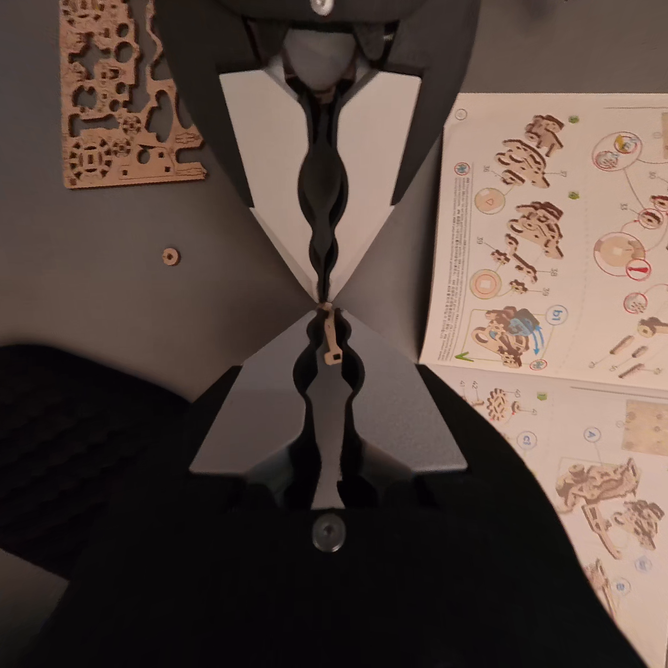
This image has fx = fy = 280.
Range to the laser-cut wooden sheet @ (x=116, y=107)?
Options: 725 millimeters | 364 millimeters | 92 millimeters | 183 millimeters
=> 183 millimeters
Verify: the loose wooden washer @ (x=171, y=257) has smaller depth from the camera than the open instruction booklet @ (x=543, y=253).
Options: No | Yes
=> No
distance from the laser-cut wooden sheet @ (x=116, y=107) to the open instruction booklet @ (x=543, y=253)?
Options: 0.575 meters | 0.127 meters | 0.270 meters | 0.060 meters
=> 0.270 meters
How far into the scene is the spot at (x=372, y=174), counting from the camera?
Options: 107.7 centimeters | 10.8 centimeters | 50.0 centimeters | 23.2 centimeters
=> 10.8 centimeters
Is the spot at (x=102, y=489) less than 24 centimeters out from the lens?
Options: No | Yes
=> Yes
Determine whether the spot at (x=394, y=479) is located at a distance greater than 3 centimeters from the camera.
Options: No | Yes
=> Yes
